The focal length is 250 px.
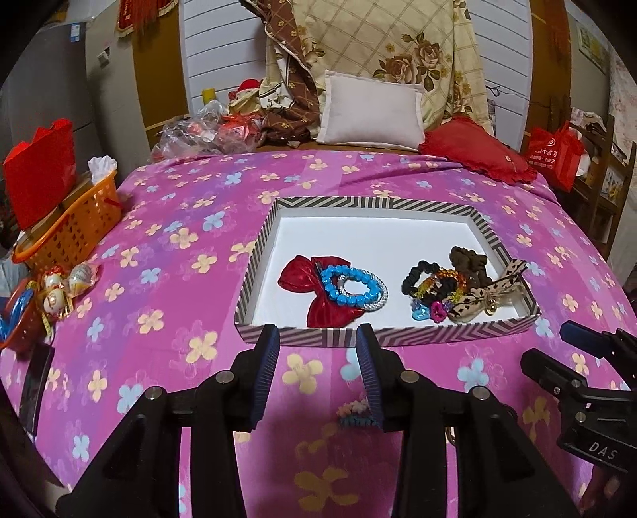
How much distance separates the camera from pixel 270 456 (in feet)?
0.479

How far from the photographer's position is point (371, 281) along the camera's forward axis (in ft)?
0.864

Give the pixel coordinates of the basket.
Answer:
(76,223)

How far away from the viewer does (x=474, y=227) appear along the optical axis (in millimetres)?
333

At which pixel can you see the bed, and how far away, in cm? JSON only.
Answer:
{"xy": [191, 223], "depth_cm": 35.9}

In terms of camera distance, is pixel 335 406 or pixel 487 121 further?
pixel 487 121

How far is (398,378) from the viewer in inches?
2.95

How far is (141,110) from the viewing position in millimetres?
875

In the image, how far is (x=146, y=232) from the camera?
0.379 metres

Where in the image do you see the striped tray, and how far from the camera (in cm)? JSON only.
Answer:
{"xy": [255, 271], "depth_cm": 26.0}

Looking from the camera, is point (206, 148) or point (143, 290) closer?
point (143, 290)

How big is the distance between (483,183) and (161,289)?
28.22 inches

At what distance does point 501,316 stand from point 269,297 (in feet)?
0.888

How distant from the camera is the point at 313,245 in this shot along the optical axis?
32.2cm

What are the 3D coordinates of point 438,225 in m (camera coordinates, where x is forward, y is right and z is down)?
(0.351, 0.188, -0.066)

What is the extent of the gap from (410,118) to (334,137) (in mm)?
307

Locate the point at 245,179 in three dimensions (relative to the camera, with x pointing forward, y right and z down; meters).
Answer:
(0.501, -0.162, -0.196)

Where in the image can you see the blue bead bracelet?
[350, 285]

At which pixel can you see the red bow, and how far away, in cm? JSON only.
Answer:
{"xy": [299, 275], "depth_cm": 26.6}

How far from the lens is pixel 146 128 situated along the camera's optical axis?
95.5 cm

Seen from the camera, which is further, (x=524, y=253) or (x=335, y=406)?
(x=524, y=253)

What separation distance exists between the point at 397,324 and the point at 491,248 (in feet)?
0.650
